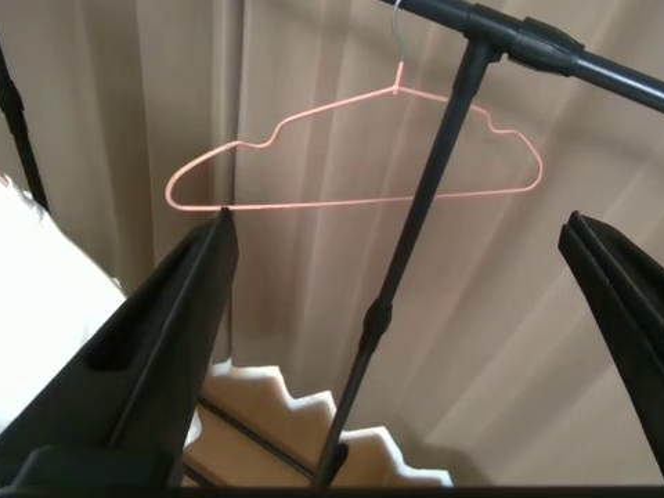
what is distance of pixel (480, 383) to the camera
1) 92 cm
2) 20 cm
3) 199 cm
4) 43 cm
1) 92 cm

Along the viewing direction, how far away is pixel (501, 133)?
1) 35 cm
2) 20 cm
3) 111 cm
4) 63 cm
4) 63 cm

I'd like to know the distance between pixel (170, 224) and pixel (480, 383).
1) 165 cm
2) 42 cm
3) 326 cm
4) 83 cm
4) 83 cm

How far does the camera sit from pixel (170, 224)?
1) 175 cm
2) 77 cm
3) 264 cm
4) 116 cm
4) 116 cm

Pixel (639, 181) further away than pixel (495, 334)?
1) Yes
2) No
2) No

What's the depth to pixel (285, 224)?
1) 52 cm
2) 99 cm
2) 99 cm

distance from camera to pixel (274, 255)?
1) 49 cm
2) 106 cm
2) 106 cm

